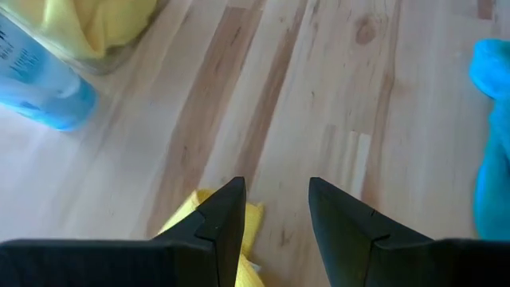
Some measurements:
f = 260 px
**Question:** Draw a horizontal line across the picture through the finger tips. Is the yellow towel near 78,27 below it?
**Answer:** no

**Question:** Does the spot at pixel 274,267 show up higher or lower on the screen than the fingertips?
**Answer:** lower

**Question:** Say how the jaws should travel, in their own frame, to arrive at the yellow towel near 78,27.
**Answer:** left by 17.4 centimeters / up by 7.7 centimeters / forward by 15.9 centimeters

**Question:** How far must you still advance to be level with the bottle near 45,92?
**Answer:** 11.8 centimeters

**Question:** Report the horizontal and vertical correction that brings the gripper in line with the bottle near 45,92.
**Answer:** left by 18.7 centimeters / up by 2.5 centimeters

